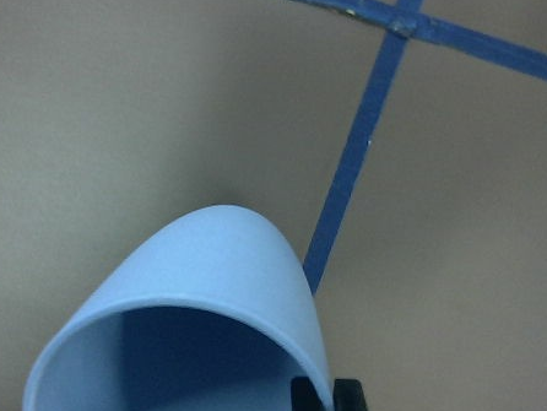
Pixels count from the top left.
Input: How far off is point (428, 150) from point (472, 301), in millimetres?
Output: Roughly 72 millimetres
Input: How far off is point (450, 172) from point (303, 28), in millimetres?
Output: Roughly 87 millimetres
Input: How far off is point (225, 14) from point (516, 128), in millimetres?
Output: Roughly 131 millimetres
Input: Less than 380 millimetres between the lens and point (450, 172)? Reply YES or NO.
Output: YES
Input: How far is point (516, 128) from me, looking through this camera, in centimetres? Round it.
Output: Roughly 24 centimetres
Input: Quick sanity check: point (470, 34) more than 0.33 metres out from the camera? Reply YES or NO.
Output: NO
